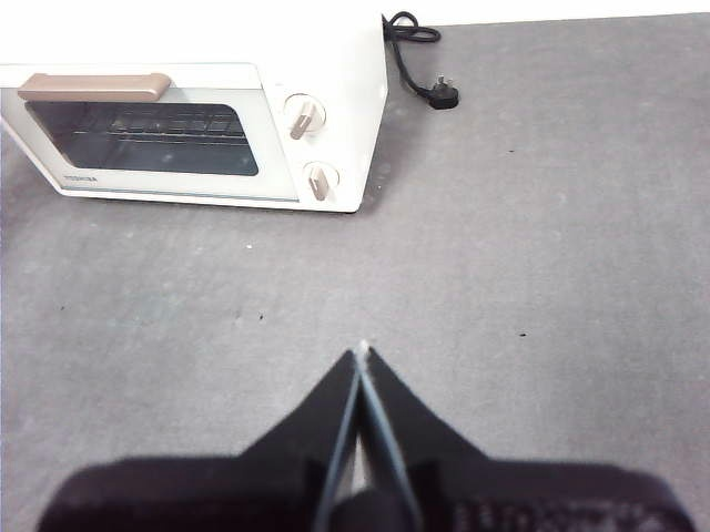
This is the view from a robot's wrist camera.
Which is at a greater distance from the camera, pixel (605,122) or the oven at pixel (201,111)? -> pixel (605,122)
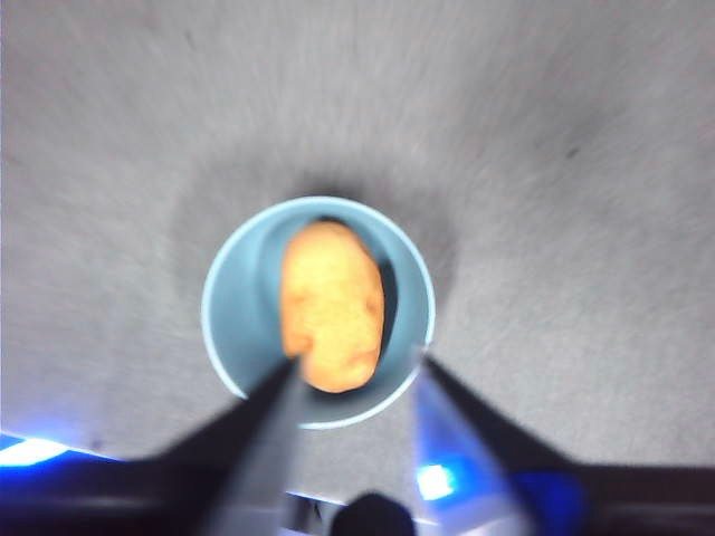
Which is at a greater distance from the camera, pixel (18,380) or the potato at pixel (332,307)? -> pixel (18,380)
